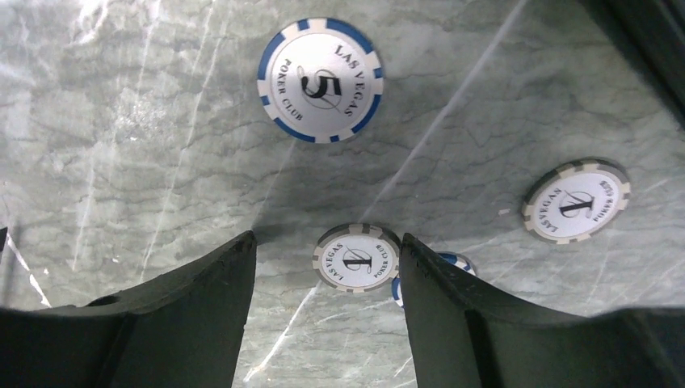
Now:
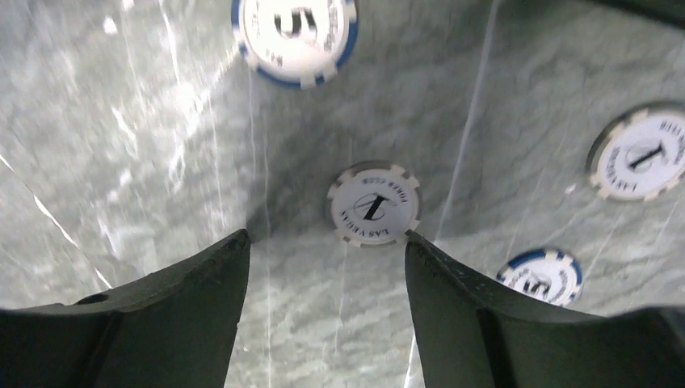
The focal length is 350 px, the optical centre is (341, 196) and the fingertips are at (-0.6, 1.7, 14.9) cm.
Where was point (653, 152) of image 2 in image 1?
[583, 204]
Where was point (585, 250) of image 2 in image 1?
[489, 271]
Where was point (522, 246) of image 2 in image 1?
[440, 248]
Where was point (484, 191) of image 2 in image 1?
[430, 182]
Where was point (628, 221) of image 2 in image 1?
[534, 257]
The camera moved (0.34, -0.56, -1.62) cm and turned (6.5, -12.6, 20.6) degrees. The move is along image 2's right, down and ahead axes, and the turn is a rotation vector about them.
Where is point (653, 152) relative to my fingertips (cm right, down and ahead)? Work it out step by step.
In image 1: (583, 204)
Lens distortion: small
Without the rotation = (583, 204) rotated by (-6.5, 12.6, -20.6) degrees = (707, 130)
Parallax in x = 707 - 653 = 54 px
Pixels from centre = 707 - 341 = 366 px
Depth = (focal length · move right - pixels from centre · move ahead) / parallax = (350 · 0.34 - 366 · (-1.62)) / 54 = (119 - (-592.92)) / 54 = 711.92 / 54 = 13.2 cm
Right of the camera = (x - centre x) · depth / focal length = (653 - 341) · 13.2 / 350 = 11.8 cm
Down from the camera = (y - centre y) · depth / focal length = (152 - 196) · 13.2 / 350 = -1.7 cm
From the fingertips = (right, down, depth) - fingertips = (11.8, -1.7, 13.2) - (-0.6, 1.7, 14.9) = (12.4, -3.4, -1.7) cm
Between the fingers? no
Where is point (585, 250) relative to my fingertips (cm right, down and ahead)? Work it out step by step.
In image 1: (489, 271)
Lens distortion: small
Without the rotation = (489, 271) rotated by (-6.5, 12.6, -20.6) degrees = (623, 244)
Parallax in x = 623 - 585 = 38 px
Pixels from centre = 623 - 341 = 282 px
Depth = (focal length · move right - pixels from centre · move ahead) / parallax = (350 · 0.34 - 282 · (-1.62)) / 38 = (119 - (-456.84)) / 38 = 575.84 / 38 = 15.2 cm
Right of the camera = (x - centre x) · depth / focal length = (585 - 341) · 15.2 / 350 = 10.6 cm
Down from the camera = (y - centre y) · depth / focal length = (250 - 196) · 15.2 / 350 = 2.3 cm
From the fingertips = (right, down, depth) - fingertips = (10.6, 2.3, 15.2) - (-0.6, 1.7, 14.9) = (11.2, 0.6, 0.3) cm
Between the fingers? no
